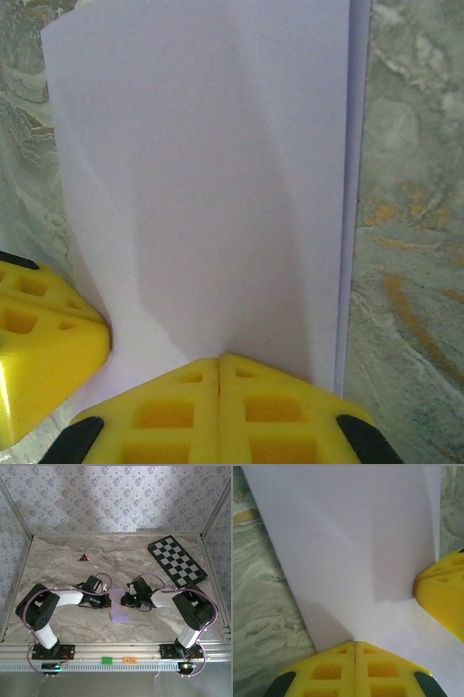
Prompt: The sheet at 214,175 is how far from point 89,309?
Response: 0.072 m

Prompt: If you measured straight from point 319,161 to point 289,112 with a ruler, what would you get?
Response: 0.011 m

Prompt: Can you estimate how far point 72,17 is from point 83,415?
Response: 0.110 m

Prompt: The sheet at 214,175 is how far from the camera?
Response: 0.087 m

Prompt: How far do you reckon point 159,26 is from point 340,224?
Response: 0.064 m

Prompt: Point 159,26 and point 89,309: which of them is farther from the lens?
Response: point 89,309

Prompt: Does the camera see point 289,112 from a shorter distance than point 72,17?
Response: yes

